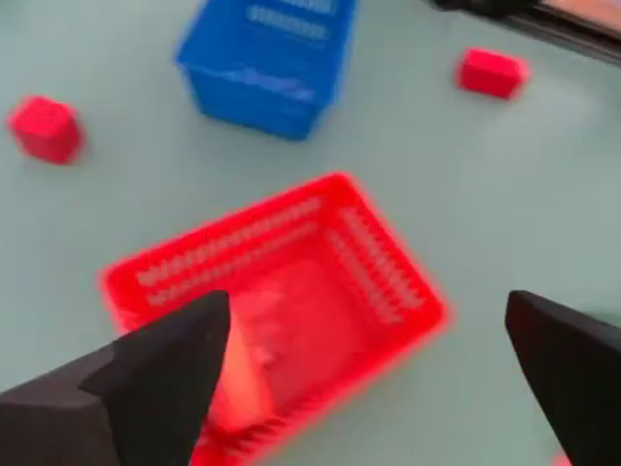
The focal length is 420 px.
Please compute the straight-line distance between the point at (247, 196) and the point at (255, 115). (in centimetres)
6 cm
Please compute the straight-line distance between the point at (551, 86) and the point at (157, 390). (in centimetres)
49 cm
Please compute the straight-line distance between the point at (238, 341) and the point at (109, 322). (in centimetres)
8 cm
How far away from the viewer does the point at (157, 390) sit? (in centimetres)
7 cm
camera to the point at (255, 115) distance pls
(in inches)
13 in
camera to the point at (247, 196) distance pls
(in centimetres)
31 cm
